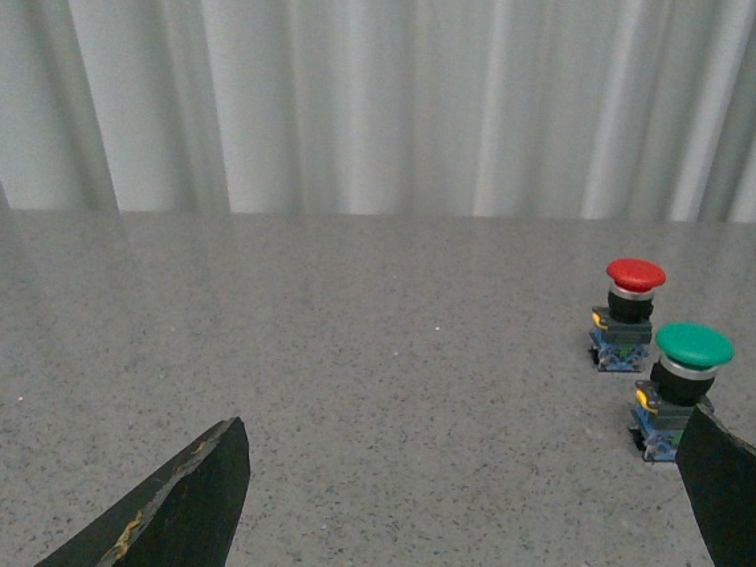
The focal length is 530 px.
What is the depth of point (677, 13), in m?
0.58
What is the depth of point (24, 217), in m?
0.66
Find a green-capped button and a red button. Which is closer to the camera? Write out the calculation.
Green-capped button: pixel (691, 345), depth ≈ 27.7 cm
Red button: pixel (636, 274), depth ≈ 35.1 cm
Compare the depths: 27.7 < 35.1
Closer to the camera: green-capped button
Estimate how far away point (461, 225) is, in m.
0.65
